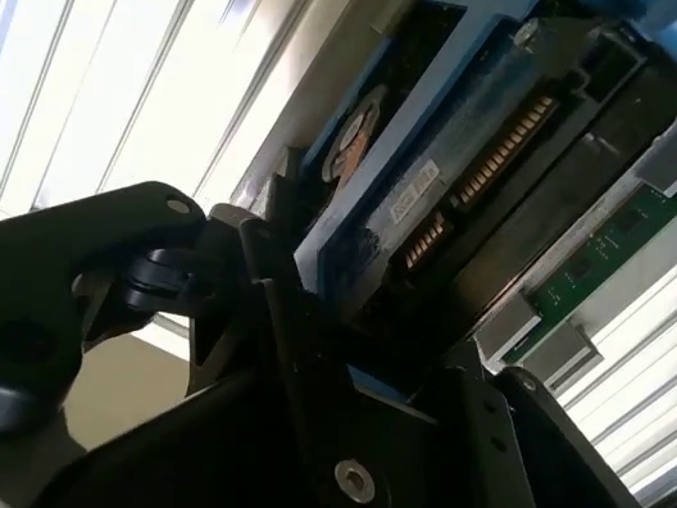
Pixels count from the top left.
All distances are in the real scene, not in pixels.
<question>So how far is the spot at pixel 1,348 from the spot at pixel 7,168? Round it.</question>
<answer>Estimated: 8 inches.</answer>
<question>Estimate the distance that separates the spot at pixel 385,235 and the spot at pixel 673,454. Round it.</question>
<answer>That's roughly 14 inches.</answer>
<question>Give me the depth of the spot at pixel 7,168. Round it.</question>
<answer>That's 9 inches.</answer>
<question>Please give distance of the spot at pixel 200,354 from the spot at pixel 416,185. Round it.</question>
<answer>Roughly 2 inches in a straight line.</answer>
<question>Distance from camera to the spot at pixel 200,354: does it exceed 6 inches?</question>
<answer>no</answer>
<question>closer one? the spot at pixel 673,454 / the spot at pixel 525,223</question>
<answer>That would be the spot at pixel 525,223.</answer>
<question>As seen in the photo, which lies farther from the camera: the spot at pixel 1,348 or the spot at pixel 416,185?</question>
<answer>The farther one is the spot at pixel 416,185.</answer>
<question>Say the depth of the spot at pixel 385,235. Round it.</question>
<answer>Looks like 4 inches.</answer>
